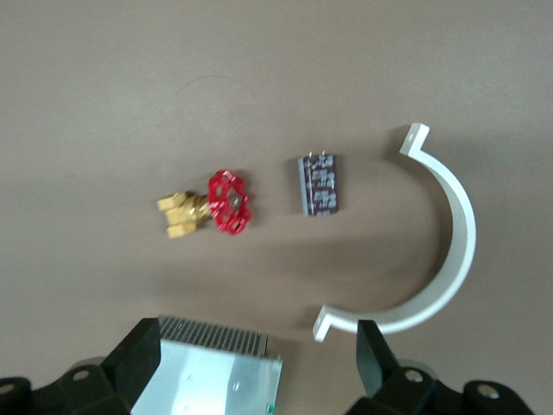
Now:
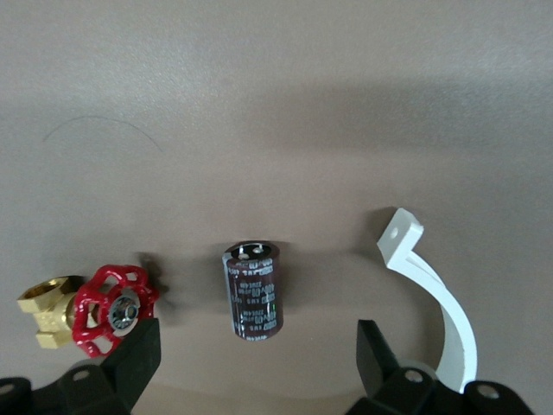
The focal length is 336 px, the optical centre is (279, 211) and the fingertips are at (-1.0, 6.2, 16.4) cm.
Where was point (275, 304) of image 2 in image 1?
[335, 189]
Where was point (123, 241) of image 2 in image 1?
[224, 162]
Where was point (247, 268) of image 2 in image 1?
[317, 160]
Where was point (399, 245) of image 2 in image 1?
[414, 140]
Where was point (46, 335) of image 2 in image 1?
[175, 226]
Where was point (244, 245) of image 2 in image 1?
[312, 152]
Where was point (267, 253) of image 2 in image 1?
[329, 154]
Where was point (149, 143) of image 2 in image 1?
[246, 92]
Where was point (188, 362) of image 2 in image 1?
[268, 255]
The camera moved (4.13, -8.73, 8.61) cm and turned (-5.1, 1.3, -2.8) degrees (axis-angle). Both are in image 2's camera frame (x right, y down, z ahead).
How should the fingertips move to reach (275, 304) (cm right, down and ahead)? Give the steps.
In image 1: (335, 189)
Lens distortion: small
Corrected for the turn = (335, 189) rotated by (5.1, -1.3, 2.8) degrees = (329, 161)
Disparity in y = 161 - 304 = -143 px
Pixels from centre = 161 - 211 = -50 px
Depth = (focal length * move down - pixels from centre * move ahead) / disparity = (336 * (-8.73) - (-50) * 8.61) / (-143) = (-2933.28 - (-430.5)) / (-143) = -2502.78 / (-143) = 17.5 cm
Right of the camera = (x - centre x) * depth / focal length = (275 - 279) * 17.5 / 336 = -0.2 cm
Down from the camera = (y - centre y) * depth / focal length = (304 - 211) * 17.5 / 336 = 4.8 cm
Offset = (right, down, depth) - fingertips = (-0.2, 4.8, 17.5) - (-1.0, 6.2, 16.4) = (0.8, -1.4, 1.1) cm
Would closing now pinch that exact spot? maybe
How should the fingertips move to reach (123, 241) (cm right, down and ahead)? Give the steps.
In image 1: (224, 162)
Lens distortion: small
Corrected for the turn = (224, 162) rotated by (5.1, -1.3, 2.8) degrees = (218, 128)
Disparity in y = 128 - 241 = -113 px
Pixels from centre = 128 - 211 = -83 px
Depth = (focal length * move down - pixels from centre * move ahead) / disparity = (336 * (-8.73) - (-83) * 8.61) / (-113) = (-2933.28 - (-714.63)) / (-113) = -2218.65 / (-113) = 19.6 cm
Right of the camera = (x - centre x) * depth / focal length = (123 - 279) * 19.6 / 336 = -9.1 cm
Down from the camera = (y - centre y) * depth / focal length = (241 - 211) * 19.6 / 336 = 1.8 cm
Offset = (right, down, depth) - fingertips = (-9.1, 1.8, 19.6) - (-1.0, 6.2, 16.4) = (-8.1, -4.4, 3.2) cm
Would closing now pinch that exact spot? no
